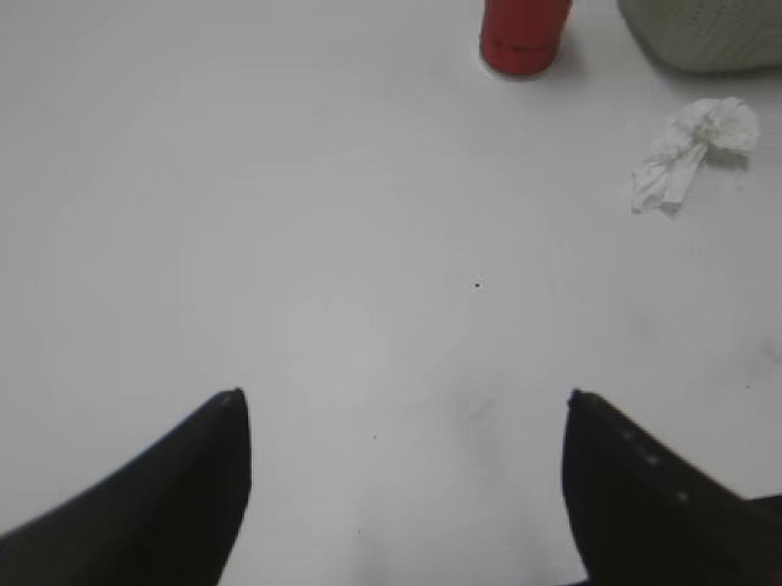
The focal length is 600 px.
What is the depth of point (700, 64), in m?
0.413
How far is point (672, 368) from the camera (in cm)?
33.1
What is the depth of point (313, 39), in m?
0.445
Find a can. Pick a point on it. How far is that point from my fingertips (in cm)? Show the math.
Where the fingertips would meet: at (402, 431), depth ≈ 12.0 cm
Can: at (524, 34), depth ≈ 40.1 cm
Ahead = object depth − fingertip depth = 40.1 − 12.0 = 28.1 cm
Right of the fingertips ≈ 8.6 cm
Down from the fingertips ≈ -19.0 cm
Distance = √(ahead² + right² + down²) = √(28.1² + 8.6² + (-19.0)²) = 35.0 cm
